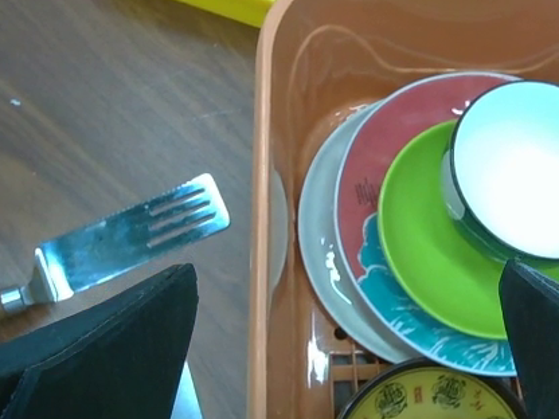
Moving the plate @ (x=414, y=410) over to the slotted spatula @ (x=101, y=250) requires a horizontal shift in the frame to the left.
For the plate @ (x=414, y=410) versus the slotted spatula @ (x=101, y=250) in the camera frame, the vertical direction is down.
